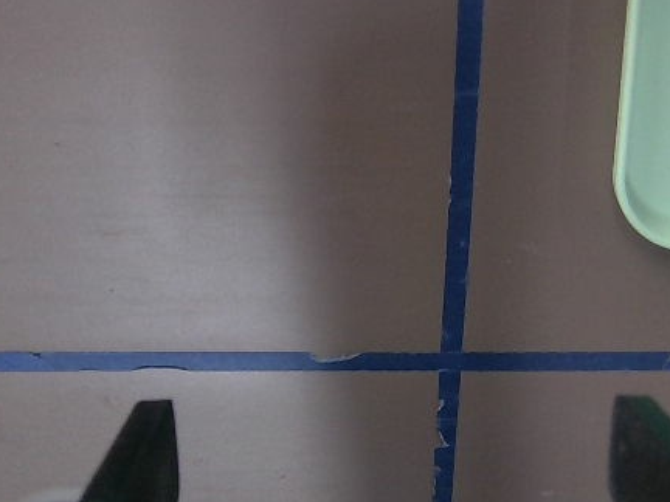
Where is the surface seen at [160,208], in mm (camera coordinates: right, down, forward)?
(-74, -18, 308)

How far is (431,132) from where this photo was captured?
0.294 metres

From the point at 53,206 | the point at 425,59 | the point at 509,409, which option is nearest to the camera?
the point at 425,59

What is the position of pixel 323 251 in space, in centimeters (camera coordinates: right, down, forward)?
(-0.5, 0.0, 31.3)

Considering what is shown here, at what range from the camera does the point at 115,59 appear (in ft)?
0.939

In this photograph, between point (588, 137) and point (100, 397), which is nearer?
point (588, 137)

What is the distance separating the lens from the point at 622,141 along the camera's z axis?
286mm

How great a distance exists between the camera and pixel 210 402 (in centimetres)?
34.0

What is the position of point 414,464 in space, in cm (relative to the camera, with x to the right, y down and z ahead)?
(3.8, 10.3, 35.1)

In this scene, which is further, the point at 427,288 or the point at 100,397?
the point at 100,397

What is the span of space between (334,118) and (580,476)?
0.211 meters

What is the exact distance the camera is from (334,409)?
1.118 ft

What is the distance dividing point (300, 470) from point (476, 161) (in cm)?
17.0

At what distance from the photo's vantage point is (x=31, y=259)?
0.317 m

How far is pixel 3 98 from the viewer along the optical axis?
29.2 centimetres

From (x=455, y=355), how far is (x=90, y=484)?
23.6 centimetres

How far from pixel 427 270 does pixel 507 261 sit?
0.115 ft

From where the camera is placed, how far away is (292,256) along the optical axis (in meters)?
0.314

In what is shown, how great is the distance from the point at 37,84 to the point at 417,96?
0.499 feet

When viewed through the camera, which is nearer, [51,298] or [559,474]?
[51,298]

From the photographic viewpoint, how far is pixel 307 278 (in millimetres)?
318

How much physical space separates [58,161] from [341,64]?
124mm

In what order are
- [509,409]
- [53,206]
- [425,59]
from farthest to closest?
[509,409]
[53,206]
[425,59]
